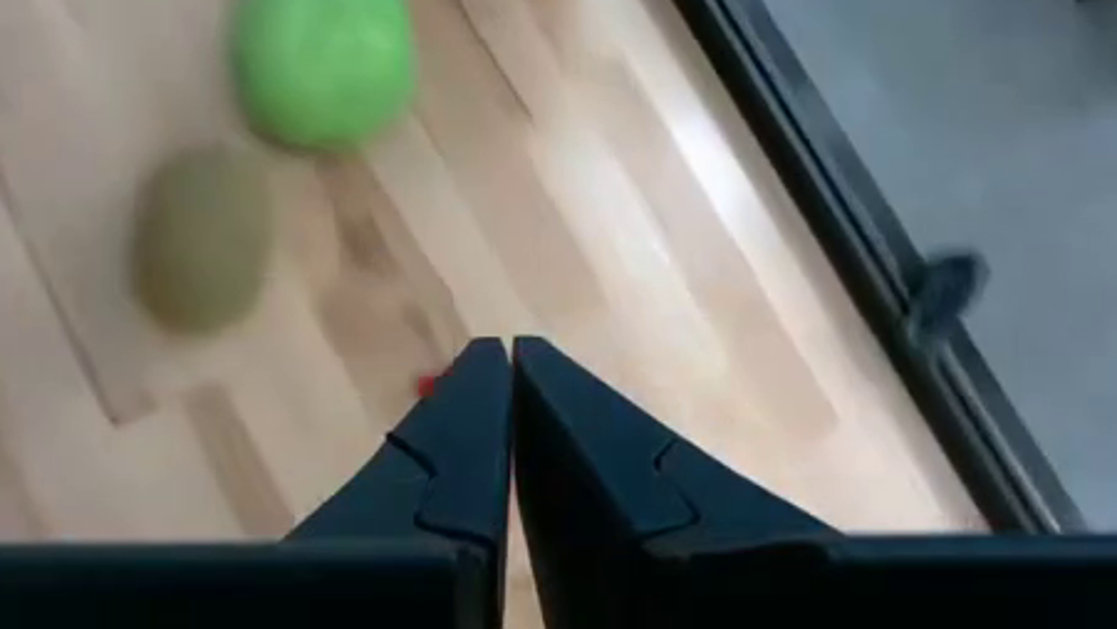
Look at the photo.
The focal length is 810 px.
**Would the green ball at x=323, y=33 mostly fit inside a crop of the image's left half?**
Yes

**A caption banner slides in from one edge of the photo. From which edge, bottom or top, must it come to cover the green ball before the kiwi?**
Top

**If this photo were printed and then turned round through a full circle, which side would the kiwi be on, left or right?**
Left

**In a right-to-left scan of the image, is the green ball met before or after the midpoint?**
After

